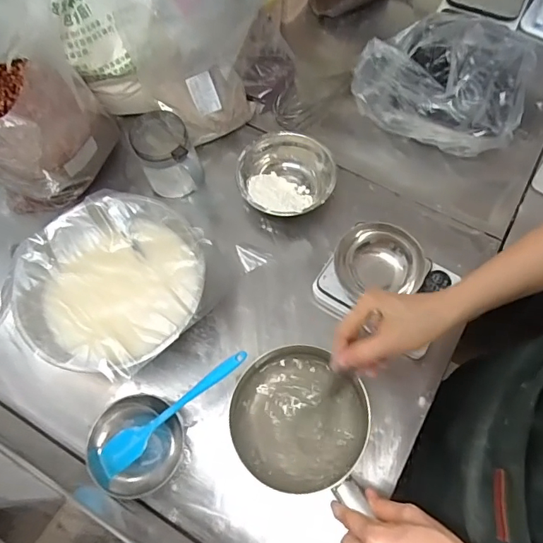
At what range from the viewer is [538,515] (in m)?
0.408

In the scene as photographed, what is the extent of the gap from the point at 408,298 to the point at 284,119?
1.378ft

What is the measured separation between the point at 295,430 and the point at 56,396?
323 mm

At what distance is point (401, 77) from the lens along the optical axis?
669mm

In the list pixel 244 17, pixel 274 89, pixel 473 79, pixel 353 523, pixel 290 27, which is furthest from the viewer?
pixel 290 27

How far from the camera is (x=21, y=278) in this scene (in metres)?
0.604

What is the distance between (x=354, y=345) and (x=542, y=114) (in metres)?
0.598

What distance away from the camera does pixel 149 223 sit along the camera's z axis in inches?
25.08

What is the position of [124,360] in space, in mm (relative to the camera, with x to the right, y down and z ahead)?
(-173, 104, 560)

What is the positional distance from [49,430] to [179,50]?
55.3 cm

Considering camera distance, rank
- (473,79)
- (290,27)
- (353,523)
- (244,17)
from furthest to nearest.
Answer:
1. (290,27)
2. (473,79)
3. (244,17)
4. (353,523)

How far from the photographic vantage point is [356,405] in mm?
560

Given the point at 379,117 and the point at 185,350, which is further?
the point at 379,117

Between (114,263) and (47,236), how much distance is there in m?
0.099

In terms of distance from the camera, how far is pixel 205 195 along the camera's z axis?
29.50 inches

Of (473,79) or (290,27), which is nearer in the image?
(473,79)

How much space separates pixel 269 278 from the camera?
2.210 feet

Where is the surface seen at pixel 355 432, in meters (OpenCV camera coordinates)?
(0.100, 0.191, 0.547)

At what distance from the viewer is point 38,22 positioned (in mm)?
556

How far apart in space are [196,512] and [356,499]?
0.659 ft

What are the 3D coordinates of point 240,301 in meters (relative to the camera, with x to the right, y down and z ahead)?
(-0.043, 0.042, 0.664)

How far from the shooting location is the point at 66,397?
0.633 metres
